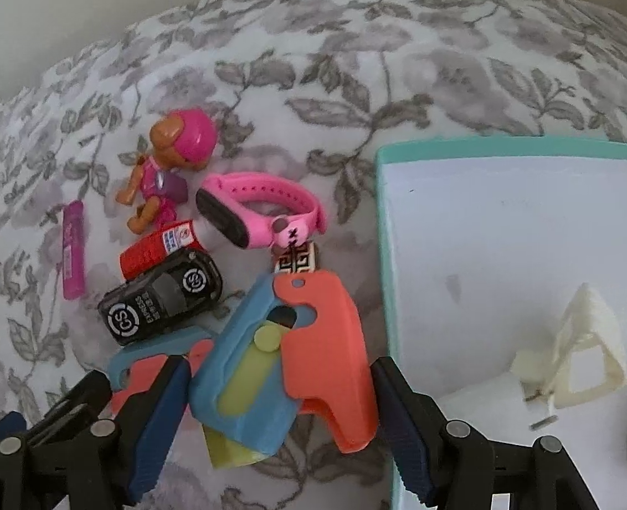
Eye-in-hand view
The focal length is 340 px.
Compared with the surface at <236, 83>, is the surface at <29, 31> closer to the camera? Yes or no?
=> no
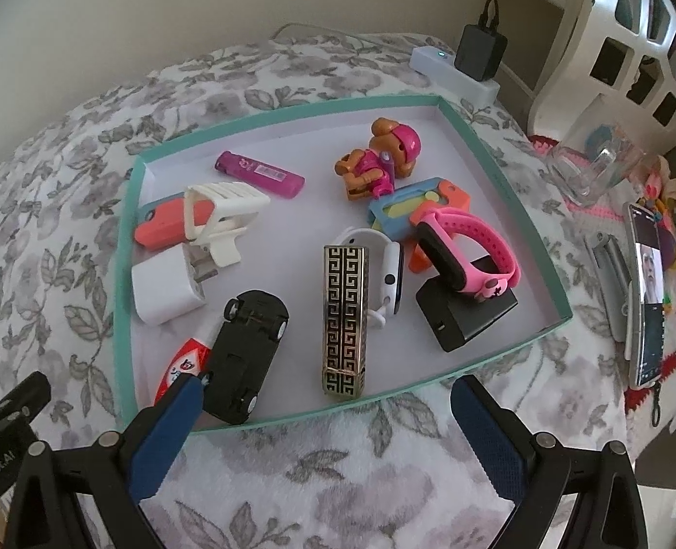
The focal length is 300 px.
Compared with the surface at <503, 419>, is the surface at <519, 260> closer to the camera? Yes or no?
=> no
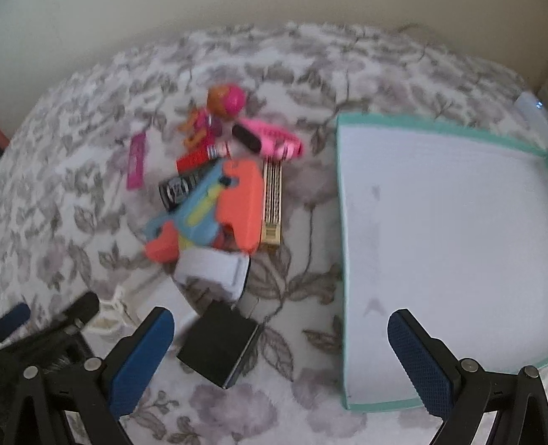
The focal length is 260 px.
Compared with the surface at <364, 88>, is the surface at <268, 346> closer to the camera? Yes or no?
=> yes
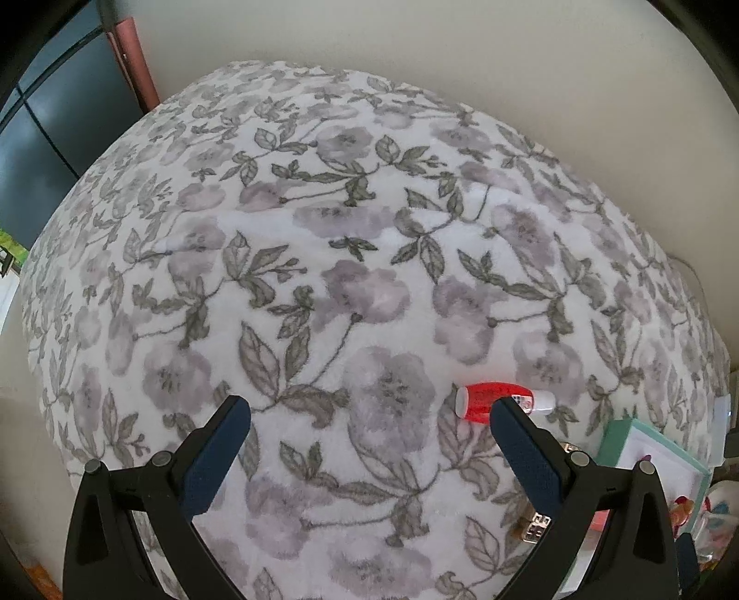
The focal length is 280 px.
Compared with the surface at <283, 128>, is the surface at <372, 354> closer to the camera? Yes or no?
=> yes
